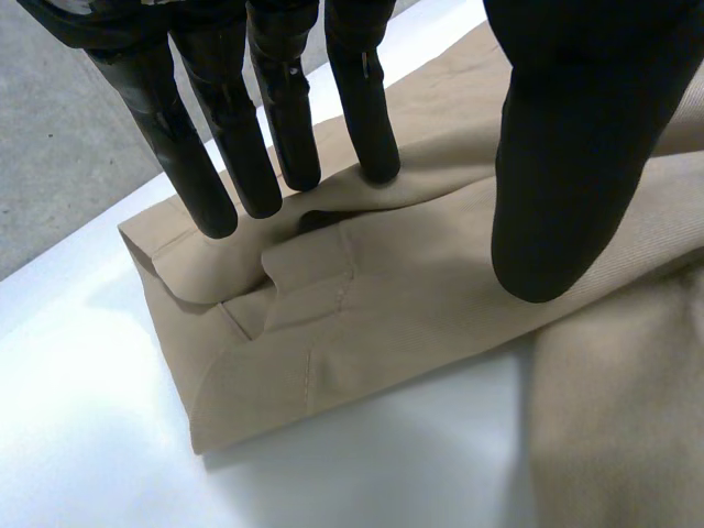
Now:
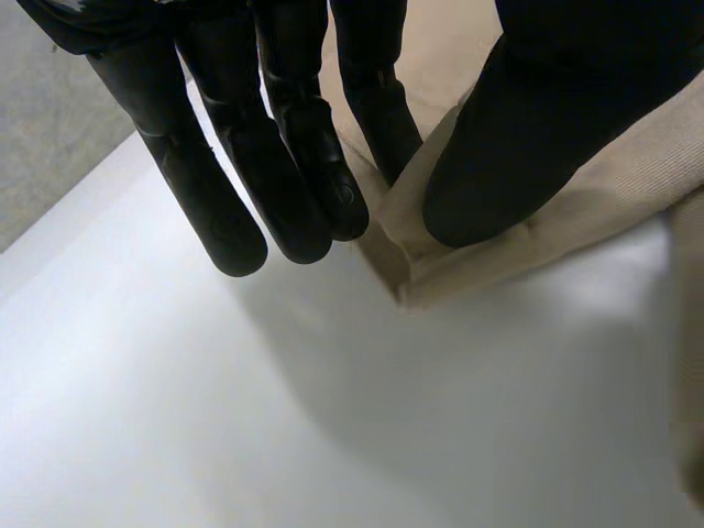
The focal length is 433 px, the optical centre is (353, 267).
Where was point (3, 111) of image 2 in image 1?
out of view
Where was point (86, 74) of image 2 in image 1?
out of view
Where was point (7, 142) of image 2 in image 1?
out of view
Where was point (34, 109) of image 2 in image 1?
out of view
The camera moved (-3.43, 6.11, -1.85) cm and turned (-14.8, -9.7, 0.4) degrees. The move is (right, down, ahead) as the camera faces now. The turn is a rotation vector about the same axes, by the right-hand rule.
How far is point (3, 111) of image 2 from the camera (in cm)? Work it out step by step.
Same point in image 1: out of view, so can't triangulate
Depth by eye ≈ 41.6 cm
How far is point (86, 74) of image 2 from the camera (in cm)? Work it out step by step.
Same point in image 1: out of view, so can't triangulate
Depth by eye ≈ 44.1 cm
